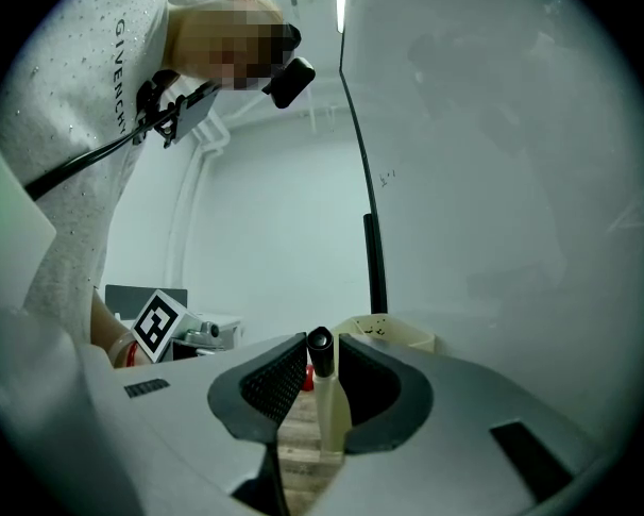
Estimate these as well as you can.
Depth of the surface at (287,207) from the viewer? Report lengths in m. A rough figure will do. -> Roughly 1.7 meters.
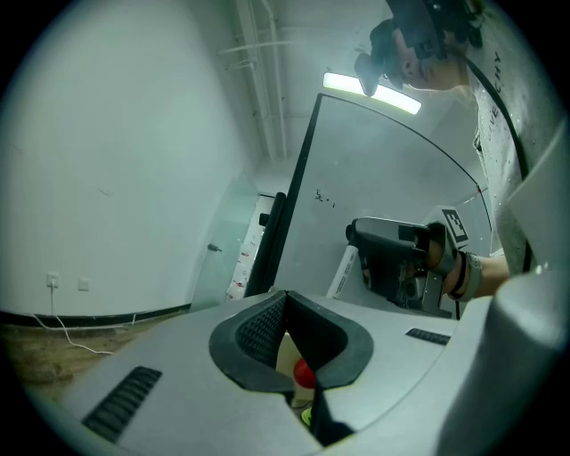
Depth of the surface at (218,247) from the viewer? Report lengths in m. A rough figure will do. -> Roughly 2.1 meters.
